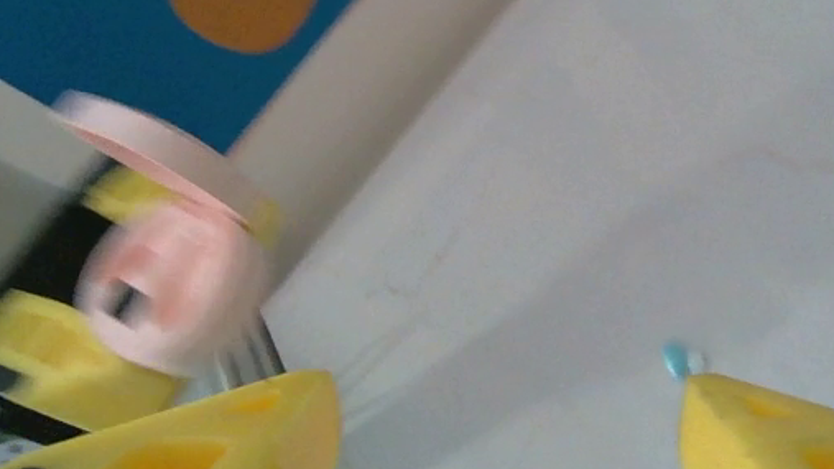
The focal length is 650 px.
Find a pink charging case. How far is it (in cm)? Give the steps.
Location: (171, 287)
Endpoints: (156, 119), (181, 374)
Size in the image = √((181 − 156)² + (374 − 119)²) = 256 px
Actual size ≈ 6.2 cm
Depth = focal length × actual size / size in the image = 650 × 6.2 / 256 = 15.7 cm
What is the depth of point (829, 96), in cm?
44.8
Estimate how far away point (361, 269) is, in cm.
67.6
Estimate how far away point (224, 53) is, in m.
0.69
